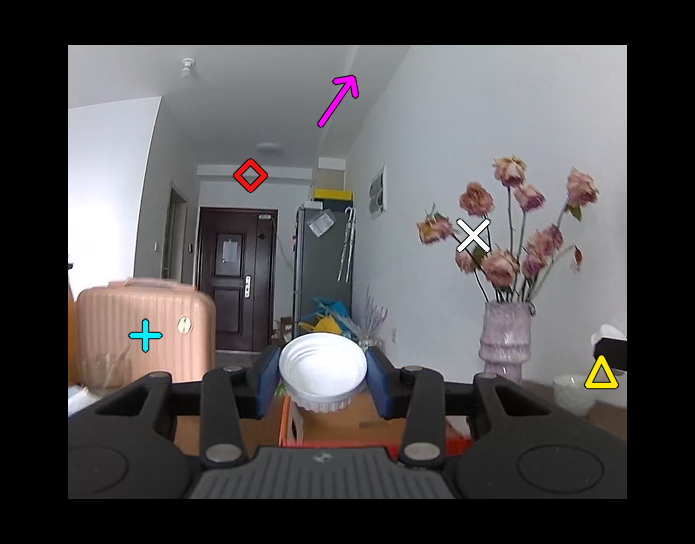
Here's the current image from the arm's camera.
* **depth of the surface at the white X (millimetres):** 1278
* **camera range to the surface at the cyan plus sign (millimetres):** 561
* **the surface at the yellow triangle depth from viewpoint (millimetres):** 629
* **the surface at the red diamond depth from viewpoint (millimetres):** 4558
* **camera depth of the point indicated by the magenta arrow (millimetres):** 2304
